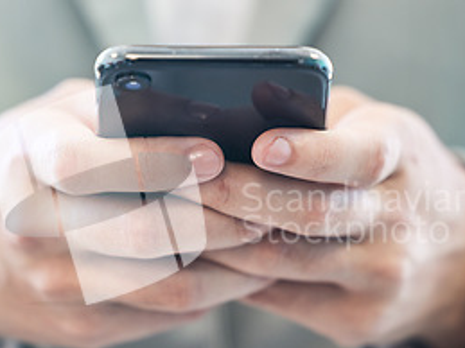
Input: What is the depth value of the black smartphone located at (210,92)? Roughly is fine. Answer in a sentence.
Output: The camera is 26 cm from the black smartphone located at (210,92).
